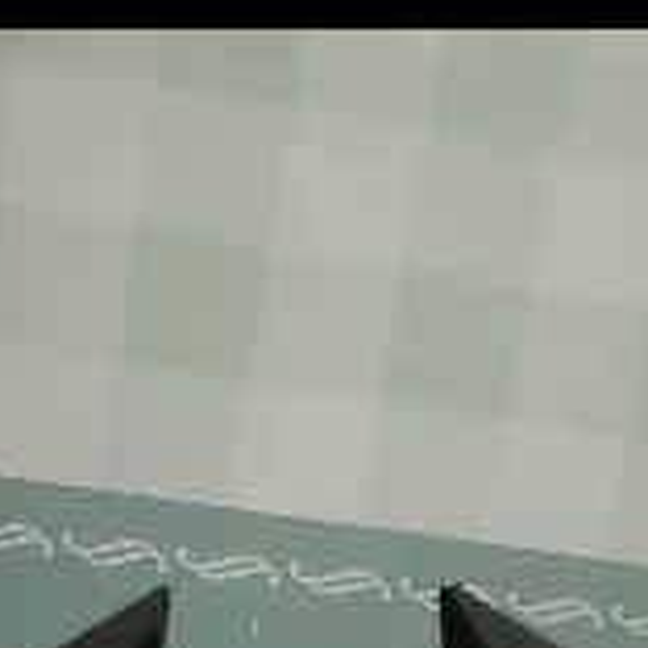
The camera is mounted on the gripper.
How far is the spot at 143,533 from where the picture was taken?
300 millimeters

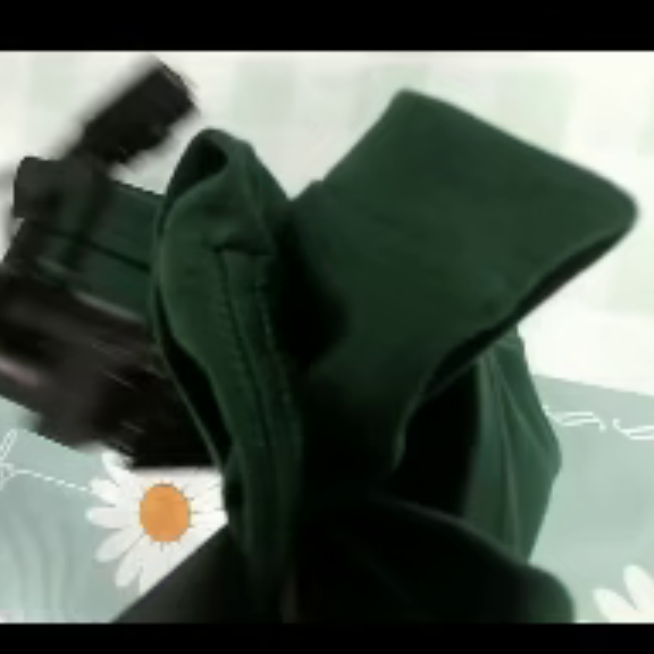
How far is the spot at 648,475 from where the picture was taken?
417 millimeters

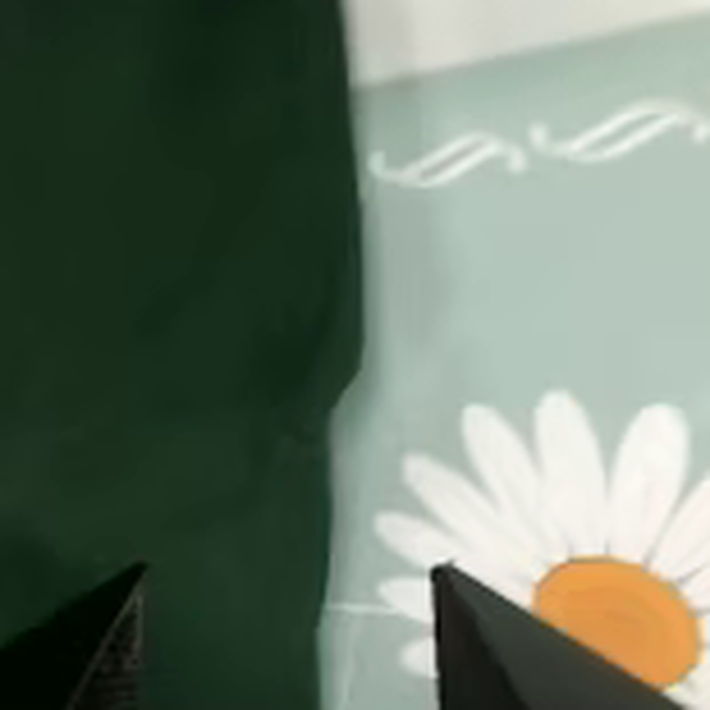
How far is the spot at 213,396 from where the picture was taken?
287 millimeters

